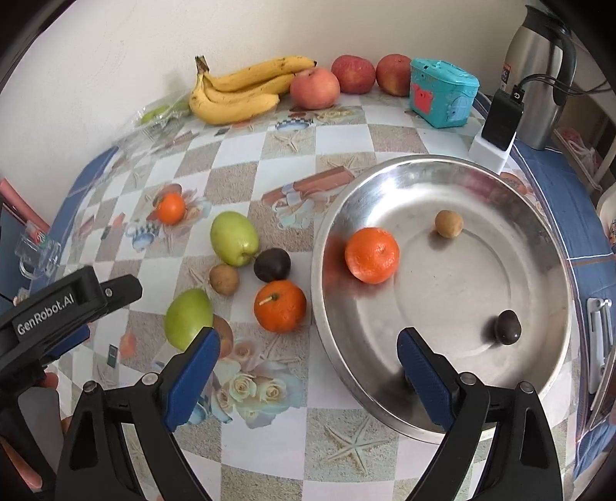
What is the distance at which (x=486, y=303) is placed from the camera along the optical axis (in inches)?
5.98

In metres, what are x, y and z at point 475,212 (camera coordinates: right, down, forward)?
(0.165, -0.052, 0.184)

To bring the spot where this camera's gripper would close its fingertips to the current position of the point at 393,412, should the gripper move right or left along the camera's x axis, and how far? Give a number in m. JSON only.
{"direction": "right", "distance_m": 0.048}

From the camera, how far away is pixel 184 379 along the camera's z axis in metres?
0.07

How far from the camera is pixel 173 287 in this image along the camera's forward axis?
0.20m

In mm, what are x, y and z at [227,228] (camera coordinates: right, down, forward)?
(-62, -29, 176)

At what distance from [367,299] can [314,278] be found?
4.8 cm

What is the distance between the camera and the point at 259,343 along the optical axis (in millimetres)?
171

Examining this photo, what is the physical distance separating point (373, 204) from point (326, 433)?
7.21 inches

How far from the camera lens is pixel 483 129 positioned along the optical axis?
0.18m

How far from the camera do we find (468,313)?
0.500ft

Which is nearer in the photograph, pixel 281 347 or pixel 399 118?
pixel 281 347

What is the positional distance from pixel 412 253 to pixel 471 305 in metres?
0.07

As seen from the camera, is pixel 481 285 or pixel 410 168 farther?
pixel 410 168

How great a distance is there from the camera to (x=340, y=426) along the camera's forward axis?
0.14 m

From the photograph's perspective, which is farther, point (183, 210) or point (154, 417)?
point (183, 210)

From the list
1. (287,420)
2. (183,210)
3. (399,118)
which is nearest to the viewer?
(287,420)

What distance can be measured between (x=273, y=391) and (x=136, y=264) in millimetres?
213

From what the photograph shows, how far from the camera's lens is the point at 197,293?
172 mm

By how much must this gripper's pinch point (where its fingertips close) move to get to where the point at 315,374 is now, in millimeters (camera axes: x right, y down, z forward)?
(5, 41, 26)

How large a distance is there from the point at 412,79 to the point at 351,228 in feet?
0.82

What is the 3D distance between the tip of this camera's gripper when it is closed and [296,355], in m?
0.04

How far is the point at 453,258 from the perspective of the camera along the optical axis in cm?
17.3

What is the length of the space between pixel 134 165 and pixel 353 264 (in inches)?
17.22

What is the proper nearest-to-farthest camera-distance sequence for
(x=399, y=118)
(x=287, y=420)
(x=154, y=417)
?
1. (x=154, y=417)
2. (x=287, y=420)
3. (x=399, y=118)

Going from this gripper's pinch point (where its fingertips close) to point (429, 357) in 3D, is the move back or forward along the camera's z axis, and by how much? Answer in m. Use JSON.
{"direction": "back", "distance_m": 0.048}

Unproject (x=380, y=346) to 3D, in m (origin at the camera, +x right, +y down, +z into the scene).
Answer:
(0.052, 0.057, 0.155)
